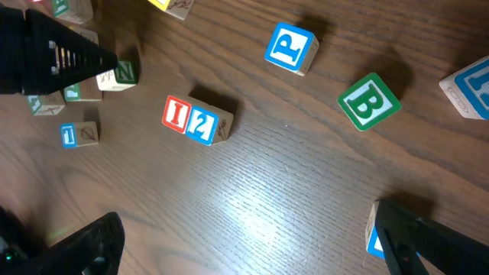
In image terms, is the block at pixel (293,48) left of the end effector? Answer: No.
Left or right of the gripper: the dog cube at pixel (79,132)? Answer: Left.
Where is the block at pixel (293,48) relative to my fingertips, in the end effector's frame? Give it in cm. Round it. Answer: Right: 4 cm, up: 5 cm and forward: 12 cm.
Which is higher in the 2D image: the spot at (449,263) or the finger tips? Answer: The finger tips.
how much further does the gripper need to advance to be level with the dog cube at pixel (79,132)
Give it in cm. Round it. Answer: 21 cm.
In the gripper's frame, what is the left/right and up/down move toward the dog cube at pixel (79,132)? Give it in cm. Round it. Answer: Left: 21 cm and down: 5 cm.
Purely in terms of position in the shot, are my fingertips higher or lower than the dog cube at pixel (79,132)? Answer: Lower.
